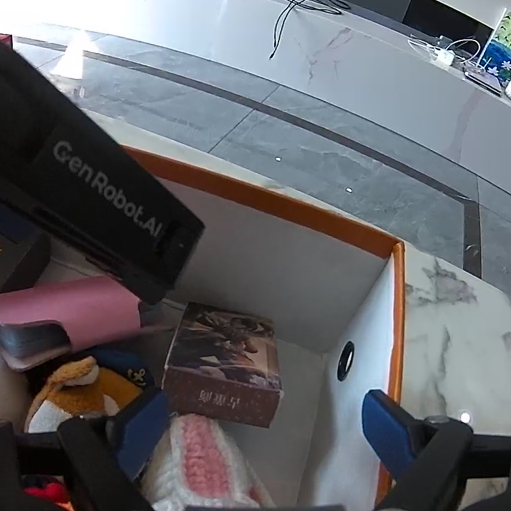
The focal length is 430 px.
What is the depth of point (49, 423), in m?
0.16
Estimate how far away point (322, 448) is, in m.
0.22
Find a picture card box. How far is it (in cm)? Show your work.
Position in the image: (223, 367)
Opposite edges: (168, 354), (279, 374)
Apparent span = √((279 − 168)² + (374 − 354)²) = 113 px
Real span ≈ 5.5 cm
Distance = focal length × real span ÷ apparent span = 430 × 5.5 ÷ 113 = 20.9 cm
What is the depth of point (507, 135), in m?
1.25
